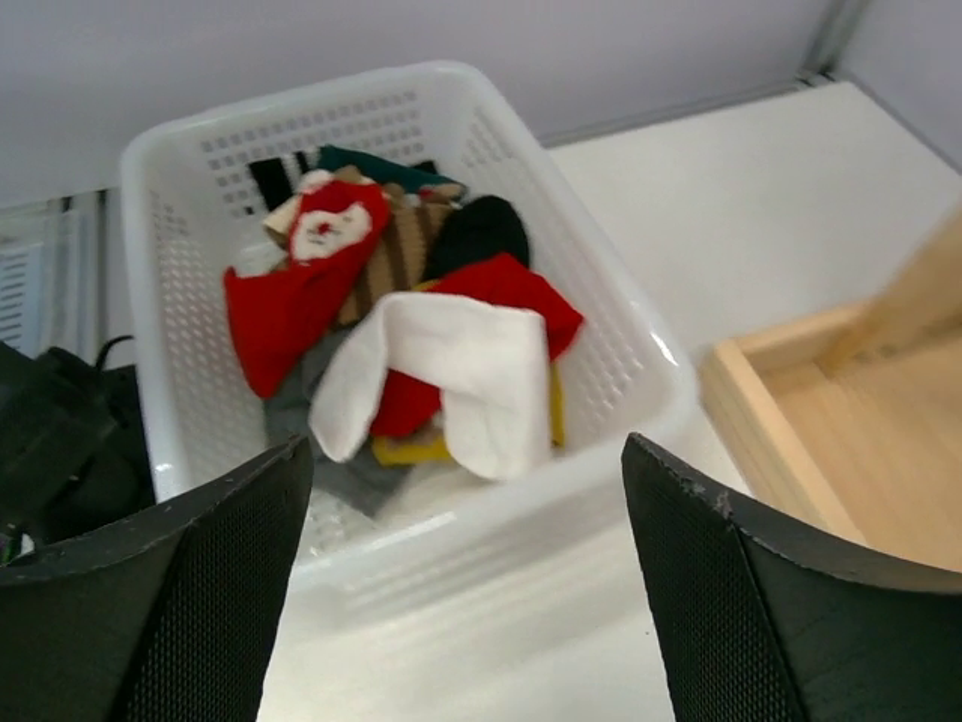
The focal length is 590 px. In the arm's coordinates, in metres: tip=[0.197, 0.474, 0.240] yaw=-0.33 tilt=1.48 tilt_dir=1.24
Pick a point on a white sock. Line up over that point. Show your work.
White sock: at (451, 376)
Spot straight below the gripper: (465, 628)
Gap right in the picture ≈ -0.010 m
Gap up in the picture ≈ 0.115 m
Picture right, in the arm's axes = (cos(yaw), sin(yaw)) = (cos(-0.33), sin(-0.33)) = (0.946, -0.324)
Picture up, in the arm's axes = (-sin(yaw), cos(yaw)) = (0.324, 0.946)
Move = gap right * picture right + gap up * picture up = -0.010 * (0.946, -0.324) + 0.115 * (0.324, 0.946) = (0.028, 0.112) m
New position = tip + move = (0.197, 0.474) + (0.028, 0.112) = (0.225, 0.586) m
Length of the move = sqrt(0.028^2 + 0.112^2) = 0.115 m
Lined up before the move (within 0.02 m)? 0.115 >= 0.02, so no
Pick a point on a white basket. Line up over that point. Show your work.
White basket: at (301, 98)
Spot straight below the gripper: (465, 628)
Gap right in the picture ≈ -0.125 m
Gap up in the picture ≈ 0.337 m
Picture right, in the arm's axes = (cos(yaw), sin(yaw)) = (cos(-0.33), sin(-0.33)) = (0.946, -0.324)
Picture up, in the arm's axes = (-sin(yaw), cos(yaw)) = (0.324, 0.946)
Move = gap right * picture right + gap up * picture up = -0.125 * (0.946, -0.324) + 0.337 * (0.324, 0.946) = (-0.009, 0.359) m
New position = tip + move = (0.197, 0.474) + (-0.009, 0.359) = (0.188, 0.833) m
Length of the move = sqrt((-0.009)^2 + 0.359^2) = 0.359 m
Lined up before the move (within 0.02 m)? 0.359 >= 0.02, so no
